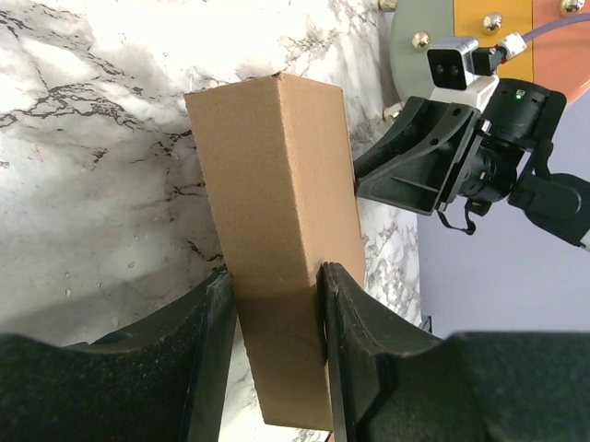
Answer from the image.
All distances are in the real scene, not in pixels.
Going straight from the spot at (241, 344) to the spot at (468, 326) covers 64 centimetres.
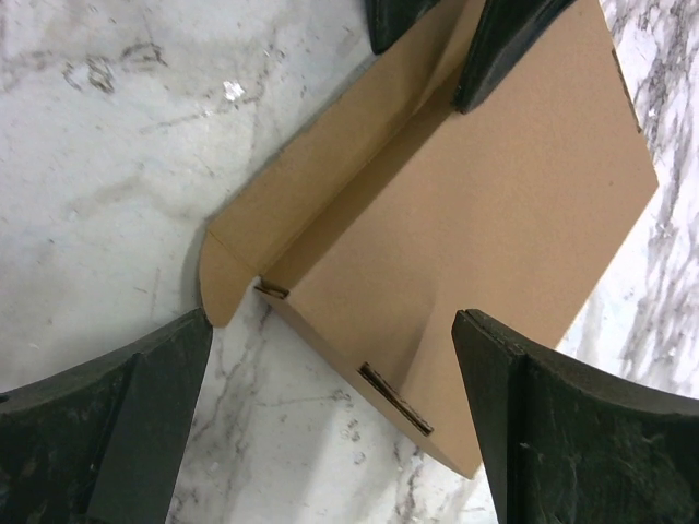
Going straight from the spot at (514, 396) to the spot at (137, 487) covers 9 centimetres.
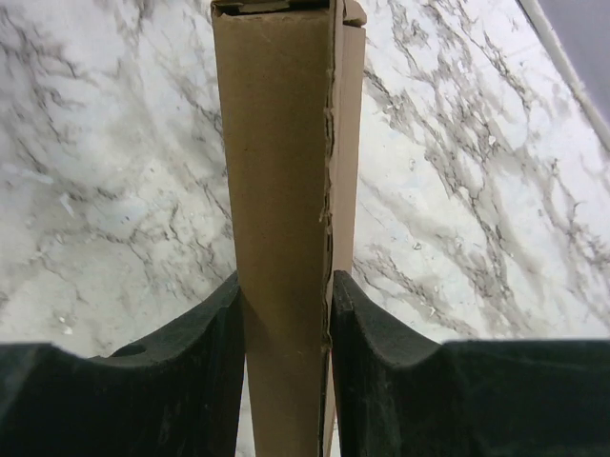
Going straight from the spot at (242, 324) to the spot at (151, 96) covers 26 centimetres.
